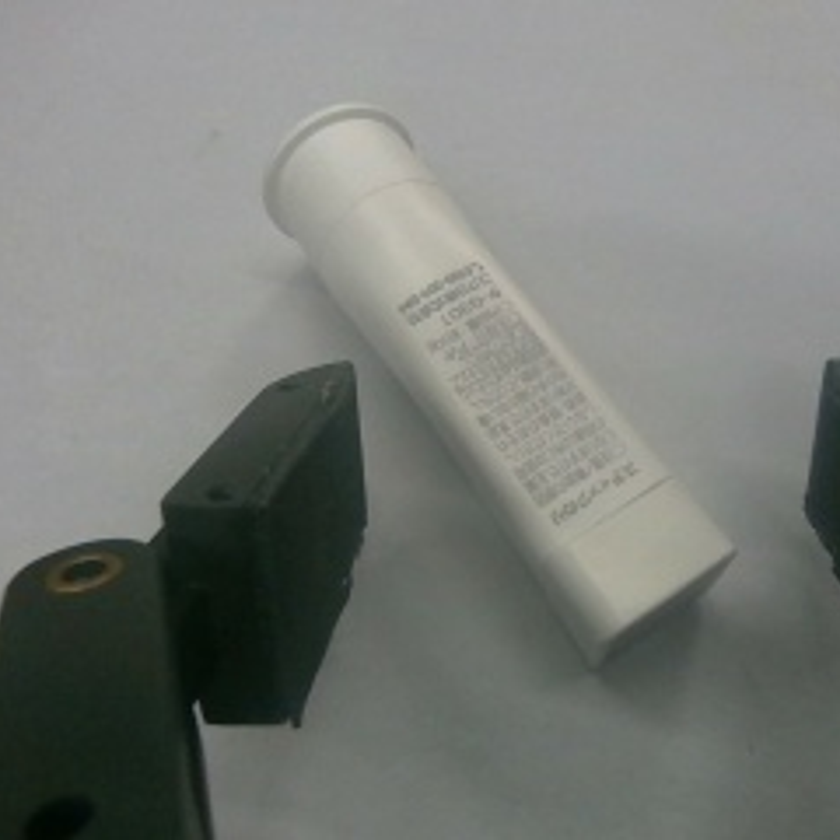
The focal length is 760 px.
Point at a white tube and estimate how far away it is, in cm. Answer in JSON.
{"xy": [624, 551], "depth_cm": 8.6}
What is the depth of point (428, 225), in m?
0.107
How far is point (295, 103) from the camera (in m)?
0.156
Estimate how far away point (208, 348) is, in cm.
12.5
